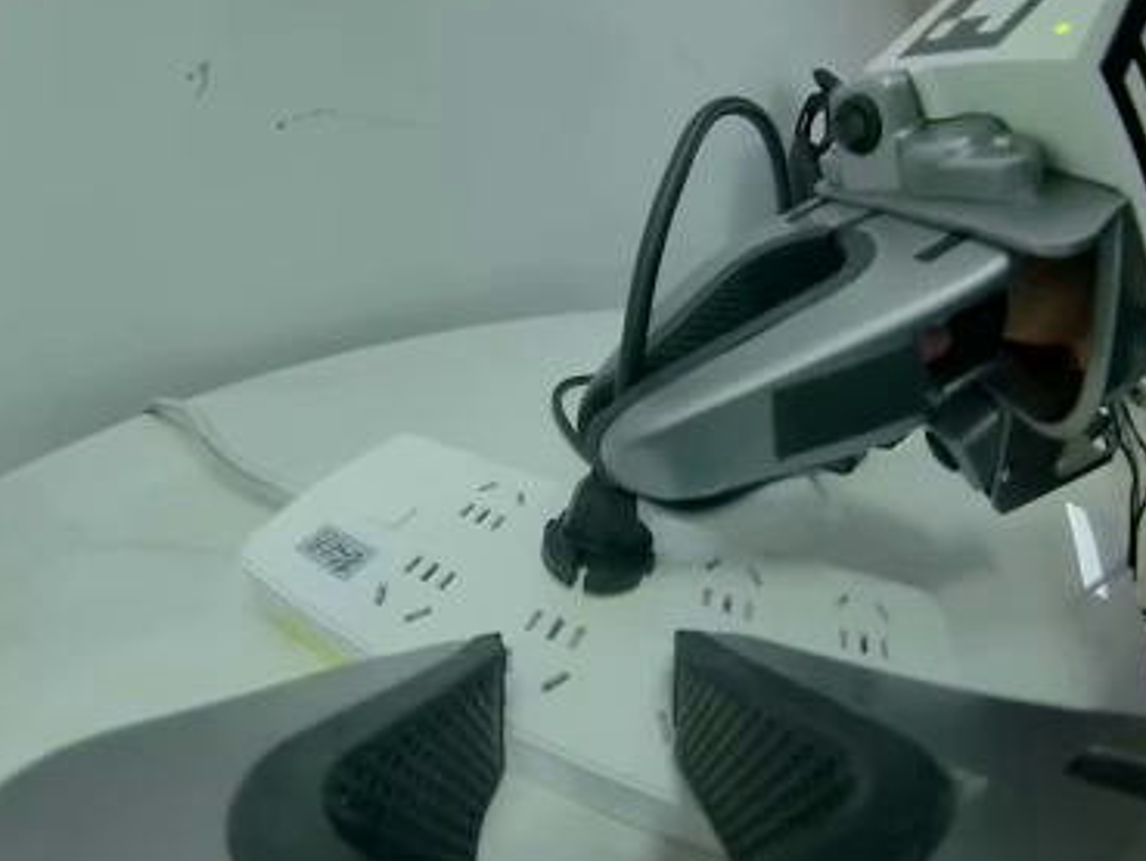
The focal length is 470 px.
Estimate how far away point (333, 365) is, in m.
0.33
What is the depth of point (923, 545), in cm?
20.7
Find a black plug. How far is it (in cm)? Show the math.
Location: (600, 536)
Opposite edges: (566, 514), (644, 575)
Span in the image = √((644 − 566)² + (575 − 514)²) = 99 px
Physical span ≈ 2.8 cm
Depth = focal length × physical span ÷ span in the image = 470 × 2.8 ÷ 99 = 13.3 cm
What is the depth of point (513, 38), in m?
0.38
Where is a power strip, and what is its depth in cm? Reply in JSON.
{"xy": [414, 548], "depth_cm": 12.6}
